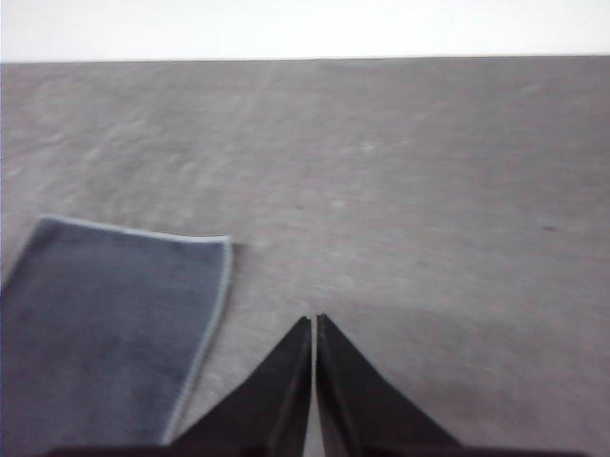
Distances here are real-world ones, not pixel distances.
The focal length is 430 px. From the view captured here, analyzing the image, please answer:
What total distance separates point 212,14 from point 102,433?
54.1 cm

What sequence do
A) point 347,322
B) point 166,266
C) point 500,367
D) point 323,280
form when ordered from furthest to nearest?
point 166,266 → point 323,280 → point 347,322 → point 500,367

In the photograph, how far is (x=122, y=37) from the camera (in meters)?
0.68

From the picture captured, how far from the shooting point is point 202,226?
439 millimetres

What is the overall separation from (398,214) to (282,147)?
0.17 m

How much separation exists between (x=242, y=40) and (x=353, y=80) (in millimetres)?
183

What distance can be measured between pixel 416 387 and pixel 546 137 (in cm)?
30.6

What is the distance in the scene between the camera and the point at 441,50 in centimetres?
57.4

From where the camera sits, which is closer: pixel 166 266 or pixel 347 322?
pixel 347 322

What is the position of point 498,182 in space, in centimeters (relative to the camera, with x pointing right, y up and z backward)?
(18.0, 4.4, -42.1)

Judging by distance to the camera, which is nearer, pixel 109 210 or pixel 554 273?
pixel 554 273

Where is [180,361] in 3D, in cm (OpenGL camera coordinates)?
(-10.5, -10.6, -34.3)

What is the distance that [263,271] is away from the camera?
39.0cm

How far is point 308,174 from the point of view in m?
0.47

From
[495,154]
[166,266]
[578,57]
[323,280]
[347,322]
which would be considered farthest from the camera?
[578,57]

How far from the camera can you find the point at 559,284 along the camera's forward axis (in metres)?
0.34

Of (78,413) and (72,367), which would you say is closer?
(78,413)

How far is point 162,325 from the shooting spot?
36.7 centimetres

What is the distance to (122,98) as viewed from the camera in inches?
24.81

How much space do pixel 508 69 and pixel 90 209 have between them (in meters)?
0.52

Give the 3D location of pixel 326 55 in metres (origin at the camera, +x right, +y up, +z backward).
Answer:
(0.019, 0.246, -0.619)

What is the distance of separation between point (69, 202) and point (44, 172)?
8.1cm

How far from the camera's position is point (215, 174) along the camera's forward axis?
0.49 m
